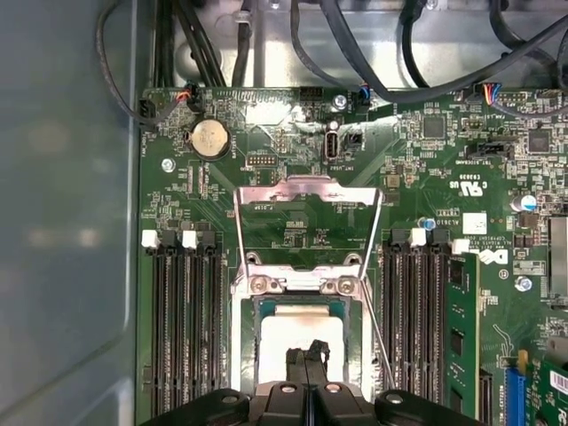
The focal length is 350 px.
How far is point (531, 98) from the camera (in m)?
0.194
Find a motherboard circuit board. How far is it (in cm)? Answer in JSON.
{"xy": [470, 310], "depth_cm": 16.4}
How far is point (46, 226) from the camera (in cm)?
12.6
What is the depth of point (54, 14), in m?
0.129
